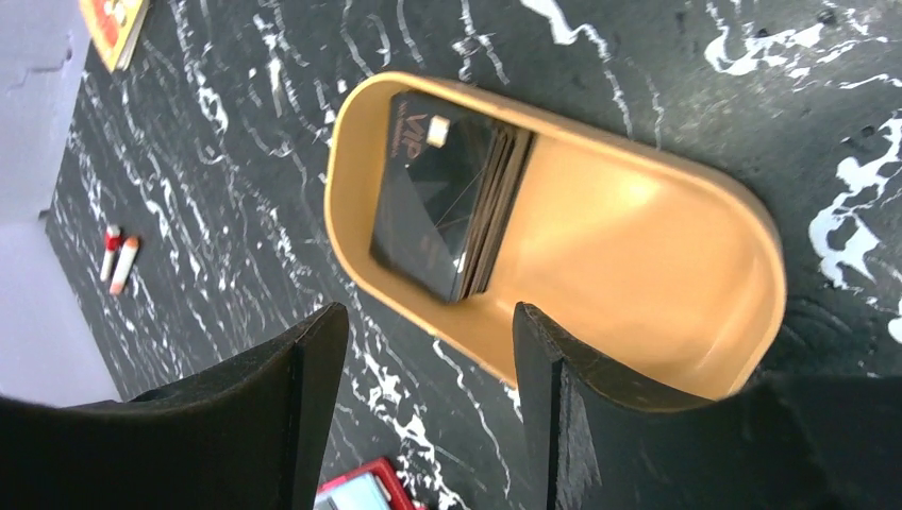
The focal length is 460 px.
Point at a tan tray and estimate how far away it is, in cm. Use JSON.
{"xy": [640, 252], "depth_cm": 18.4}
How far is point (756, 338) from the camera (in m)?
0.14
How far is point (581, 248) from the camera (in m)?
0.20
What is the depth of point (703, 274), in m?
0.17
